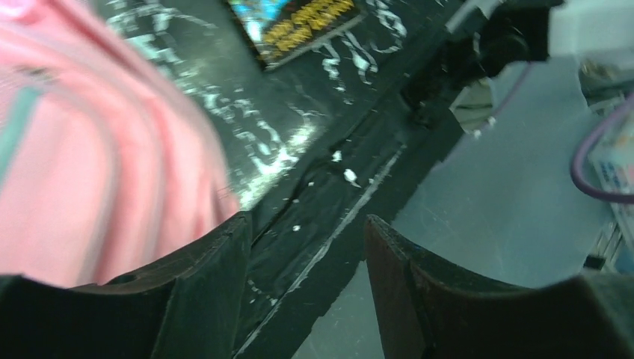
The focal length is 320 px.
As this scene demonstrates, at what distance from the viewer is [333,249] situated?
1.242 feet

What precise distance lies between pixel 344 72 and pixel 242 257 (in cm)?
30.8

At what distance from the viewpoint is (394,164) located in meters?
0.42

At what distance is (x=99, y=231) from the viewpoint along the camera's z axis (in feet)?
0.62

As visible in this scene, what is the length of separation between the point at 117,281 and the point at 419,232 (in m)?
0.41

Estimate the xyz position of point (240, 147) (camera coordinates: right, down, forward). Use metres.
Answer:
(-0.073, -0.036, 0.335)

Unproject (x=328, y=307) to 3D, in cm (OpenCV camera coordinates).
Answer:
(2.0, 14.6, 37.6)

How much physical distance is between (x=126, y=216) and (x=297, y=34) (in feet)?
0.81

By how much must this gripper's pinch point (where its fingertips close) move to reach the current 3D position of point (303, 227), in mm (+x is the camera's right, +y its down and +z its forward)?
(-7, 33, 218)

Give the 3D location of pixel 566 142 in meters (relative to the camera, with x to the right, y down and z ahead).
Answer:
(0.457, -0.072, 0.571)

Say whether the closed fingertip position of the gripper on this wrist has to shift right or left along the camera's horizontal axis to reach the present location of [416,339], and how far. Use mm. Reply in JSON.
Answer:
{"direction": "right", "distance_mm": 27}

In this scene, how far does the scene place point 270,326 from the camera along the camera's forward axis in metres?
0.35

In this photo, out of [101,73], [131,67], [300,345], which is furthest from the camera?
[300,345]

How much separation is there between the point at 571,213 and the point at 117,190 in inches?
27.74

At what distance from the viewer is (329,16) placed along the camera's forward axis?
1.153ft

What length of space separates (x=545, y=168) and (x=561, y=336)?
0.63 m

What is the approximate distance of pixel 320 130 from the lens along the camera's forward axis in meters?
0.37

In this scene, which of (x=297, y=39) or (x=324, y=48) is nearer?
(x=297, y=39)

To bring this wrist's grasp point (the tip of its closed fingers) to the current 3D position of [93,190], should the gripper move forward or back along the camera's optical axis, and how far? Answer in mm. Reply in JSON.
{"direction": "forward", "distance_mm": 37}

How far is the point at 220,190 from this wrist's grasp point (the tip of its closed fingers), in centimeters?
13.0

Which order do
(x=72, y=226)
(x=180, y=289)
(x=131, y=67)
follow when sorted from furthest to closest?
(x=131, y=67) > (x=72, y=226) > (x=180, y=289)

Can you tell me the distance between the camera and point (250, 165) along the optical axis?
339mm

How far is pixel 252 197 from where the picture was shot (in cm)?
34.1

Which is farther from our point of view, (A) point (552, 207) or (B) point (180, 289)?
(A) point (552, 207)

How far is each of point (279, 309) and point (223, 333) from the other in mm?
262

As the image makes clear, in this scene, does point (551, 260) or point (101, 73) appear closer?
point (101, 73)

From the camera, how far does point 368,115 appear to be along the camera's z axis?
0.40 meters
